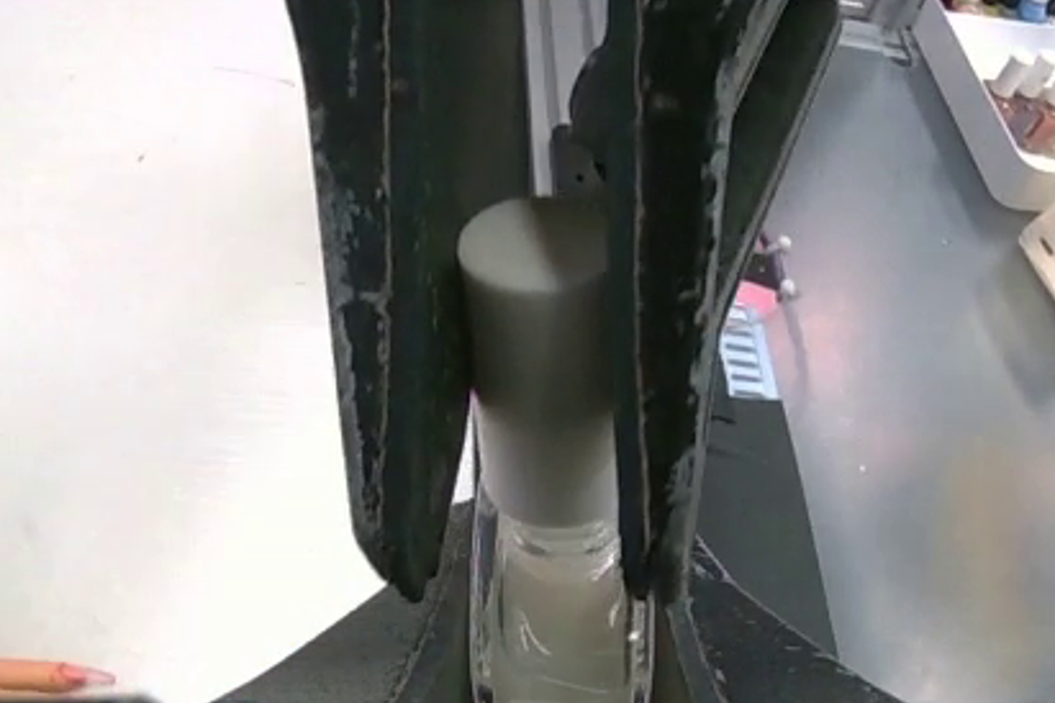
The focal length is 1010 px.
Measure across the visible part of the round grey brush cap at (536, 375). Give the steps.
Real span ≈ 3.2 cm
Edge pixels: (529, 197), (543, 523)
Span in the image = sqrt((543 - 529)^2 + (523 - 197)^2) = 326 px
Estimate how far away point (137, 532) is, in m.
0.423
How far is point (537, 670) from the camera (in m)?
0.107
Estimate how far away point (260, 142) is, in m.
0.569
